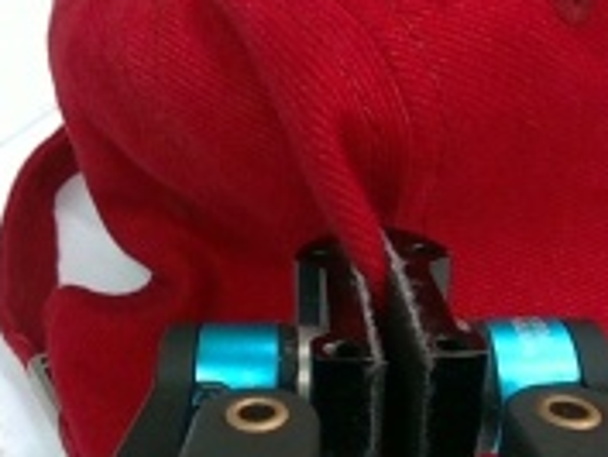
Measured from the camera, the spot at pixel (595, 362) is 3.2 inches away.
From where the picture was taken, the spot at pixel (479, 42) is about 4.8 inches away.
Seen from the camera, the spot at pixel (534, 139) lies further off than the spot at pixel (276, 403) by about 2.5 inches.
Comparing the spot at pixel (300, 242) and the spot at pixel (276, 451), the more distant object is the spot at pixel (300, 242).
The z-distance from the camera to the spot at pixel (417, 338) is 3.2 inches.
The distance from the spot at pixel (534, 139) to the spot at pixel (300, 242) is 1.8 inches.
